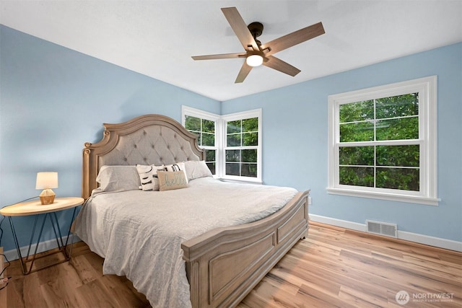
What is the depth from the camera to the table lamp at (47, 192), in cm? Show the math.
Edges: (46, 171), (46, 204)
Real size parallel to the image plane ~ 33.6 cm
Apparent size = 204 - 171 = 33 px
Focal length ~ 190 px
Distance from the camera = focal length * real size / apparent size = 190 * 33.6 / 33 = 193.5 cm
